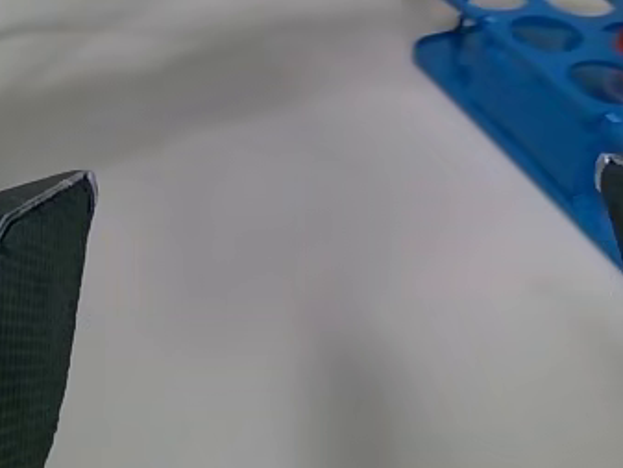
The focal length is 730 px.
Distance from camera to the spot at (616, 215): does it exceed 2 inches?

yes

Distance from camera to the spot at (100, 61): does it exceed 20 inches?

no

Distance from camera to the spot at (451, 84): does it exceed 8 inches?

yes

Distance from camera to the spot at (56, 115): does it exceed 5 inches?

yes

